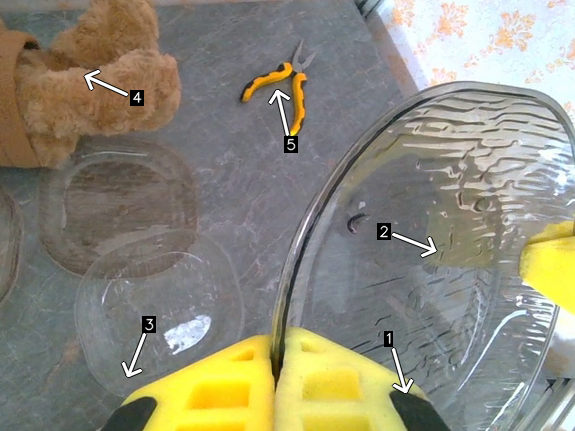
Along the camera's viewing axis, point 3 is 33 cm out.
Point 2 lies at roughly 15 cm from the camera.
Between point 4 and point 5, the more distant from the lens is point 5.
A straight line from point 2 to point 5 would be 40 cm long.
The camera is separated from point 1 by 6 cm.
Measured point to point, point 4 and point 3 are 26 cm apart.
